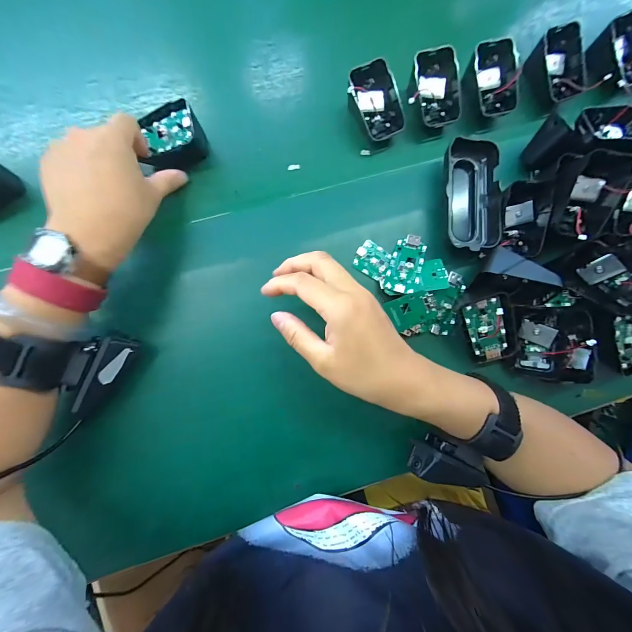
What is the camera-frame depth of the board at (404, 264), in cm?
28.8
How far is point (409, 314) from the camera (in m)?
0.28
